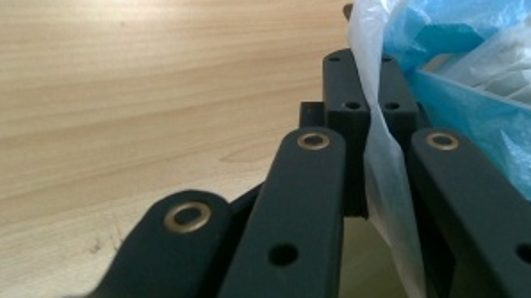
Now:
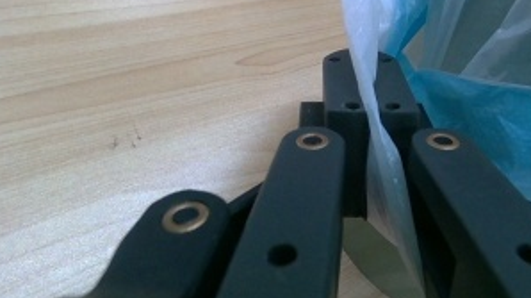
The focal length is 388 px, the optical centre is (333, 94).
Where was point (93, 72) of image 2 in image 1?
[83, 172]
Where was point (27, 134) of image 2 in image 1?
[11, 240]
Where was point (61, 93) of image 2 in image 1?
[50, 195]
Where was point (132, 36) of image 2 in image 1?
[124, 135]
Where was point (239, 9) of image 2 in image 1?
[227, 105]
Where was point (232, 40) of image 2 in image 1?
[219, 136]
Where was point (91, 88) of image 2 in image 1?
[80, 189]
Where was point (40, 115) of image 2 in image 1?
[26, 219]
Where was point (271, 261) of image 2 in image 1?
on the gripper
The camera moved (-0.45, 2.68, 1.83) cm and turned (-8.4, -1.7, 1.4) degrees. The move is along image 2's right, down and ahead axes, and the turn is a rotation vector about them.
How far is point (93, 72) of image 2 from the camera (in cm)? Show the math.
Same point in image 1: (83, 172)
Lens distortion: small
Without the rotation = (83, 172) rotated by (8.4, 1.7, -1.4) degrees = (105, 119)
Disparity in y = 119 − 72 = 47 px
Pixels from centre = 119 − 94 = 25 px
Depth = (focal length × move down − pixels from centre × move ahead) ÷ disparity = (388 × 2.68 − 25 × 1.83) ÷ 47 = (1039.84 − 45.75) ÷ 47 = 994.09 ÷ 47 = 21.2 cm
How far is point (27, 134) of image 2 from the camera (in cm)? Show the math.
Same point in image 1: (11, 240)
Lens distortion: small
Without the rotation = (11, 240) rotated by (8.4, 1.7, -1.4) degrees = (46, 183)
Disparity in y = 183 − 134 = 49 px
Pixels from centre = 183 − 94 = 89 px
Depth = (focal length × move down − pixels from centre × move ahead) ÷ disparity = (388 × 2.68 − 89 × 1.83) ÷ 49 = (1039.84 − 162.87) ÷ 49 = 876.97 ÷ 49 = 17.9 cm
